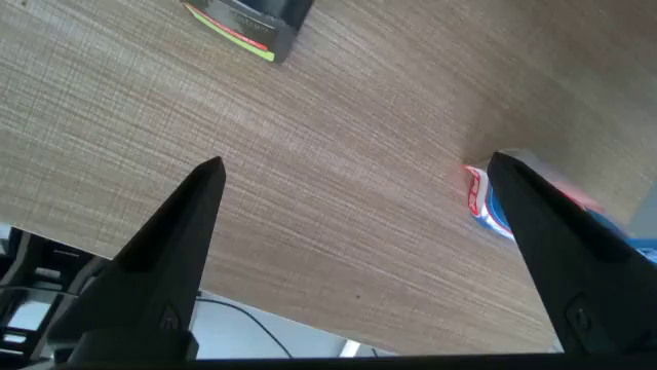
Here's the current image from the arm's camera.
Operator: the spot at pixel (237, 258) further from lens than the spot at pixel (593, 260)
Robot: yes
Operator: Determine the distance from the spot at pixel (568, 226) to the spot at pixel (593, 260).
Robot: 1.1cm
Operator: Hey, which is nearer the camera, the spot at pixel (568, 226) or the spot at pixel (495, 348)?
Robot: the spot at pixel (568, 226)
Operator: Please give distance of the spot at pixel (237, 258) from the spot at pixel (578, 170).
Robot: 29.6cm
